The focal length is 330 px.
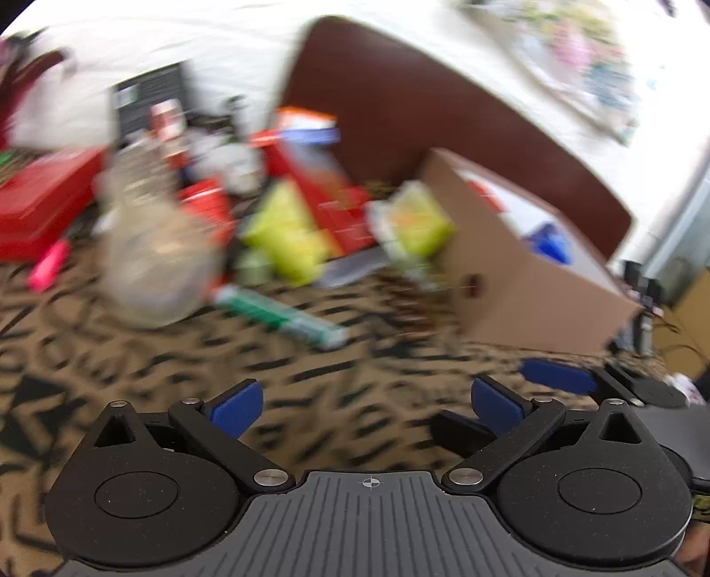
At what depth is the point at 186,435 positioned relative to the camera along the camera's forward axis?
0.07 metres

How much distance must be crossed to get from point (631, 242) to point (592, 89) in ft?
1.90

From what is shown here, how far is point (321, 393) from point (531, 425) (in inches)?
6.40

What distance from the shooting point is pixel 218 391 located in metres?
0.19

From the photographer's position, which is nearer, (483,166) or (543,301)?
(543,301)

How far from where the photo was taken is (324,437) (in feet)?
0.64

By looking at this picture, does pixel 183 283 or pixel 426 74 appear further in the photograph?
pixel 426 74

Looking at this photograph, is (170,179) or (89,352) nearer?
(89,352)

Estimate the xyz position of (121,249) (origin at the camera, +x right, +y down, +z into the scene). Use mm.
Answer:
(-149, -32, 158)

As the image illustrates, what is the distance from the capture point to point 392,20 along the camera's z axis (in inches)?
12.68

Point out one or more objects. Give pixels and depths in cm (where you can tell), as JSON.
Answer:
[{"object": "clear plastic funnel", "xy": [155, 266]}, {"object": "cardboard box", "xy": [515, 284], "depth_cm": 28.4}, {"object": "green marker", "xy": [284, 318], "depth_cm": 23.9}]

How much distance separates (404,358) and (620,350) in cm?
50.2

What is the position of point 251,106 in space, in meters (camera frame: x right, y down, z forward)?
(-0.154, -0.259, 0.367)

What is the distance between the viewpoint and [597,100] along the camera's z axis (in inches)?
16.23

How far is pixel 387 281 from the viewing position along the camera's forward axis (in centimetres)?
34.4

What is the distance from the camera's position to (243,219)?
0.884ft

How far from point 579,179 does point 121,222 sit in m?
0.71

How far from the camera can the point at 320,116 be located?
38.4 centimetres
